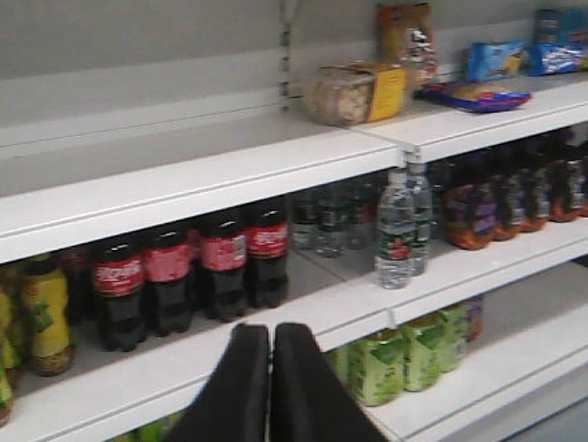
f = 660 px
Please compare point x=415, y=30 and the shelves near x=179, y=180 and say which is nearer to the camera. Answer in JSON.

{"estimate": "shelves near x=179, y=180"}

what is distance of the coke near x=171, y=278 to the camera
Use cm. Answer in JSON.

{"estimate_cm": 105.2}

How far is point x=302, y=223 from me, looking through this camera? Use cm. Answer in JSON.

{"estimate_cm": 136.1}

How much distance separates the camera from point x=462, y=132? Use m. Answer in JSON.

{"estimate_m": 1.121}

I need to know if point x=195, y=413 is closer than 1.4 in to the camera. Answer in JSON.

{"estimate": false}

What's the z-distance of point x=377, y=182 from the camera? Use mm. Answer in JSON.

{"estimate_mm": 1282}

